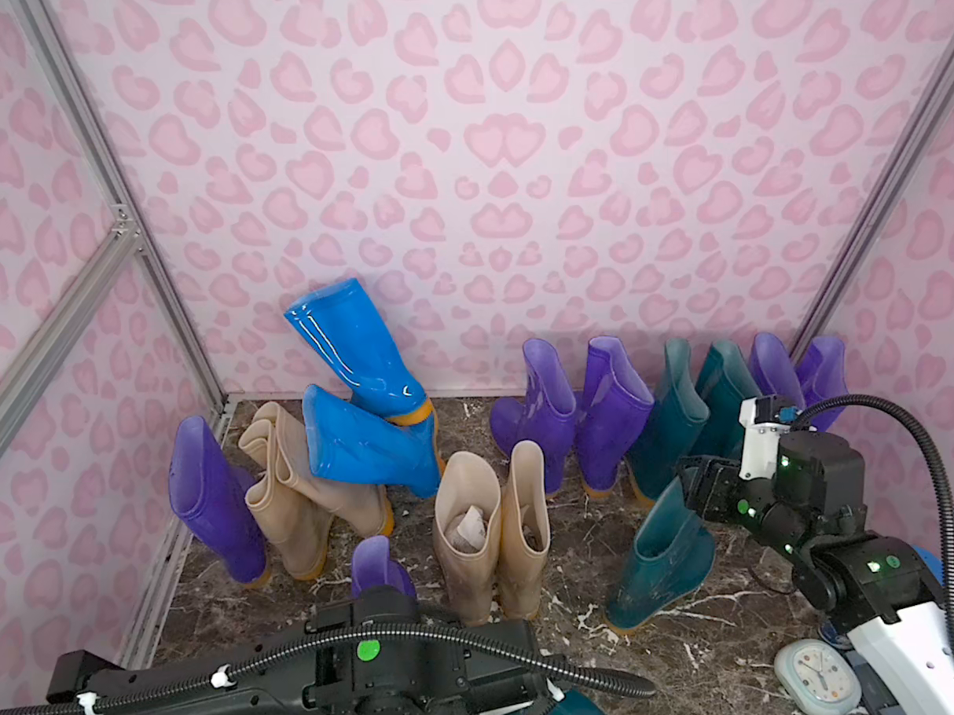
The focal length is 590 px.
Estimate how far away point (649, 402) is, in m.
0.85
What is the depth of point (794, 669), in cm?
83.5
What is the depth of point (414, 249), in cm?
102.4
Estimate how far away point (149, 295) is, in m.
1.03
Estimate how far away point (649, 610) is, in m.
0.90
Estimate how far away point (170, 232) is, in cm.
99.1
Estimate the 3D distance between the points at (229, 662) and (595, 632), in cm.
63.8
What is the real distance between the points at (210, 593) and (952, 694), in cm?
94.1
